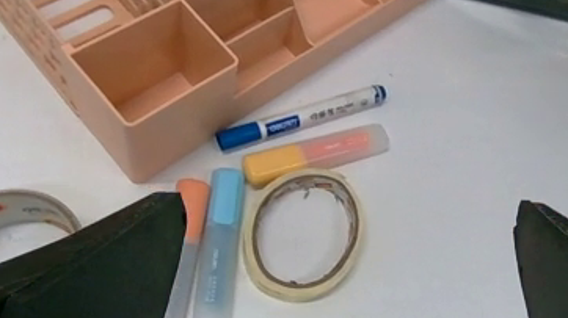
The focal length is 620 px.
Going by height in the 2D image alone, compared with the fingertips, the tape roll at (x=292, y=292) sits lower.
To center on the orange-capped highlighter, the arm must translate left.
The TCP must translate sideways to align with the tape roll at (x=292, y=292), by 0.047 m to the left.
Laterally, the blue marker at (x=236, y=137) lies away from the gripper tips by 0.095 m to the left.
